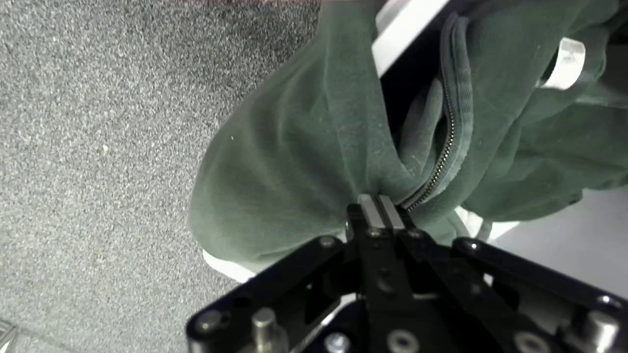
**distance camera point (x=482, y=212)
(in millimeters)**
449

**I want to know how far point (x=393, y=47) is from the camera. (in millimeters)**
174

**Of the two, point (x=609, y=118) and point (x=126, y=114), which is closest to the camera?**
point (x=609, y=118)

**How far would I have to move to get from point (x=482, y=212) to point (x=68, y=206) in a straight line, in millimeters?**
1429

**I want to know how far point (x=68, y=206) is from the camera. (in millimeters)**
1289

